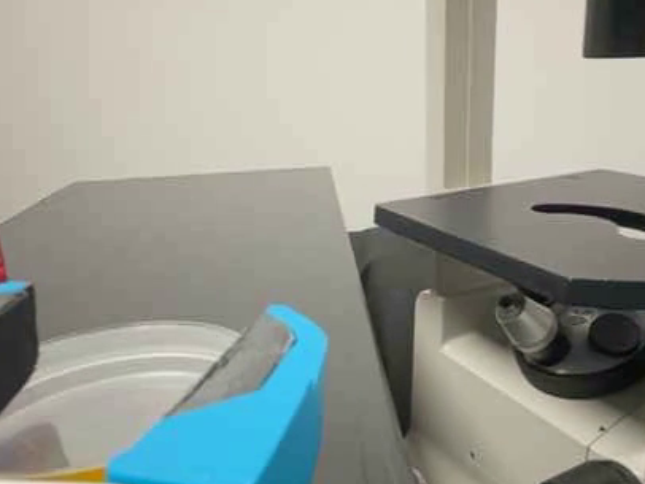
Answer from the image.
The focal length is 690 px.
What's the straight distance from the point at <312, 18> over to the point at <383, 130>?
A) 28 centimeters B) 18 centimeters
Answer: B
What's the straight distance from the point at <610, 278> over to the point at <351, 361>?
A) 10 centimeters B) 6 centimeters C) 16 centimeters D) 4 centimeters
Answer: A
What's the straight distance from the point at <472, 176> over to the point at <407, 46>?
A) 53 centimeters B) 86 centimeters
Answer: A
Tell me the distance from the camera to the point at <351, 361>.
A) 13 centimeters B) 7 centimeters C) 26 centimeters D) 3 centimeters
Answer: C
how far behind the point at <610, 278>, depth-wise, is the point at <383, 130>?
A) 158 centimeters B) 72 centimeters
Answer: B
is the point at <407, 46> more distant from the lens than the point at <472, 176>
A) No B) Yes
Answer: B
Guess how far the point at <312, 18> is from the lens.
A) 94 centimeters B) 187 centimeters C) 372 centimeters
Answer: A
